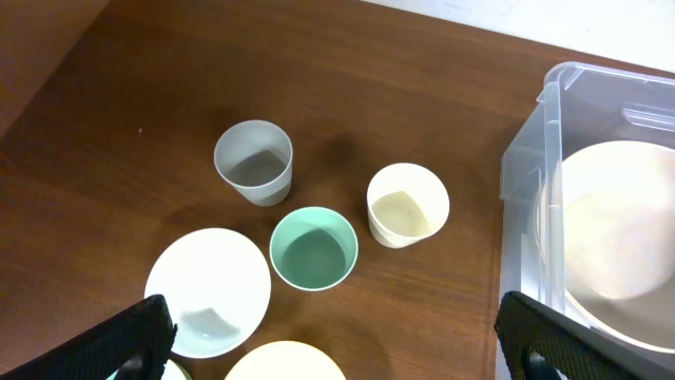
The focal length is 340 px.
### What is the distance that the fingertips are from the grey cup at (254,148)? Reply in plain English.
From the end effector fingertips to the grey cup at (254,148) it is 32.0 cm.

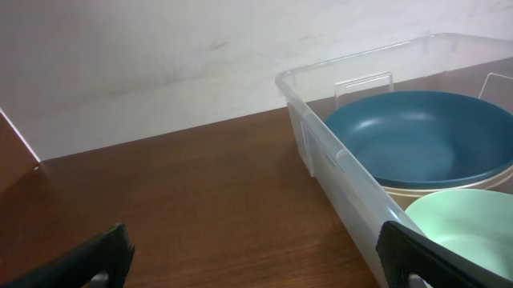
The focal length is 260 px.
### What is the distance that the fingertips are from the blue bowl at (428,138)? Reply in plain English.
From the end effector fingertips to the blue bowl at (428,138) it is 35.2 cm.

